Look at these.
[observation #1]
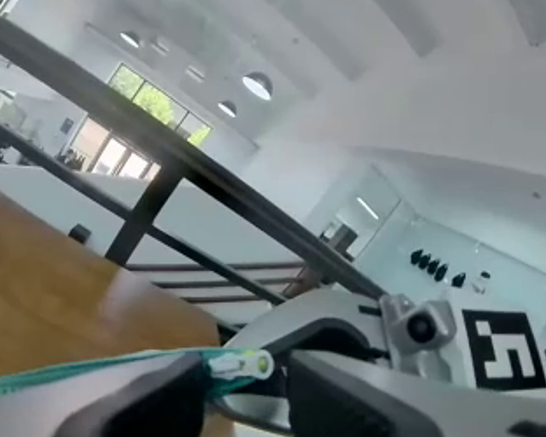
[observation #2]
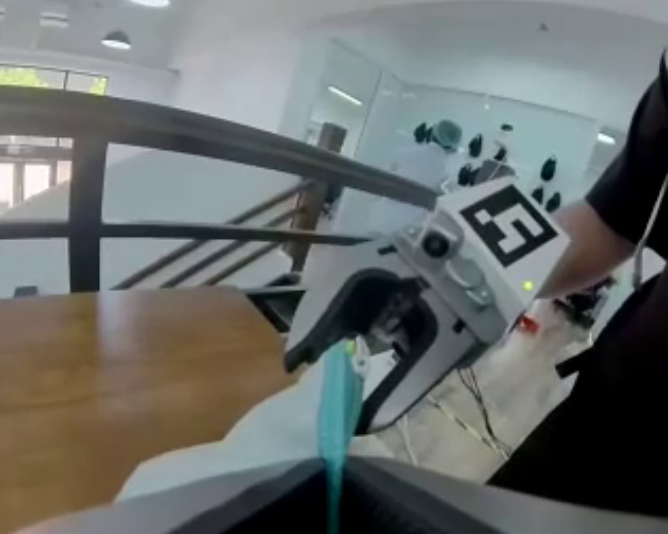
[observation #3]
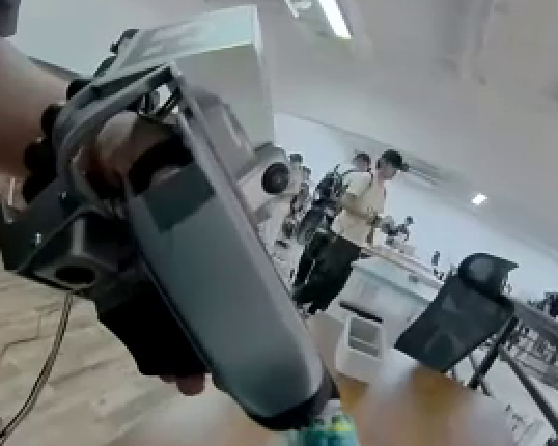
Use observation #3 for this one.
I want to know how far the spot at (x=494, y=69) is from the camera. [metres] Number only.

3.26

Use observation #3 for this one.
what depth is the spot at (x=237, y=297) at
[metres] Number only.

0.10

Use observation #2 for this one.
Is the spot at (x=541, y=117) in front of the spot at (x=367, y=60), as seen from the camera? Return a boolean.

True

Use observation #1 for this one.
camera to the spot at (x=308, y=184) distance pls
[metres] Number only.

3.94

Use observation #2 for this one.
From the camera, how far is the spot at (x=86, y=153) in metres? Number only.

0.45

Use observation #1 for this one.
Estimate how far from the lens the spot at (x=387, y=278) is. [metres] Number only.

3.85

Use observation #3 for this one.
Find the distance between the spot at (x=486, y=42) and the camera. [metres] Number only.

2.75

